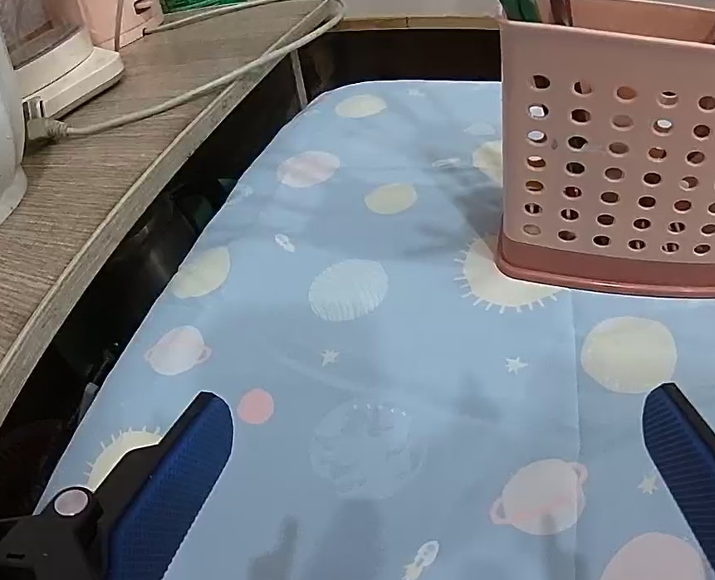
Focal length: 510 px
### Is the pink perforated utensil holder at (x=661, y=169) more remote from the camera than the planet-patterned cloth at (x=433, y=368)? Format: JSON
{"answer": false}

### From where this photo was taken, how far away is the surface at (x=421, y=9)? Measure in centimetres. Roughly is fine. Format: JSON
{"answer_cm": 52}

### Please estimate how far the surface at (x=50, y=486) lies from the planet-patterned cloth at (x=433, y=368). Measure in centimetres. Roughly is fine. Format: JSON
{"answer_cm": 23}

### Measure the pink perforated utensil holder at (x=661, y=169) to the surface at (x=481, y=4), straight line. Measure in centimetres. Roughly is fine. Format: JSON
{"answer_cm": 42}

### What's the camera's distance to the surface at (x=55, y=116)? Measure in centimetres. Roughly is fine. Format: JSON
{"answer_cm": 39}

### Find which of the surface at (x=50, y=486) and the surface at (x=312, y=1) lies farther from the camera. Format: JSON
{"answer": "surface at (x=312, y=1)"}

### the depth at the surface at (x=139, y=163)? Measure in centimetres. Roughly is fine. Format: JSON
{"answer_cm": 31}

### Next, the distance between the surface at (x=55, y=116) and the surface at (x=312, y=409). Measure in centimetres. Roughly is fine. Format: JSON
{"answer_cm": 36}

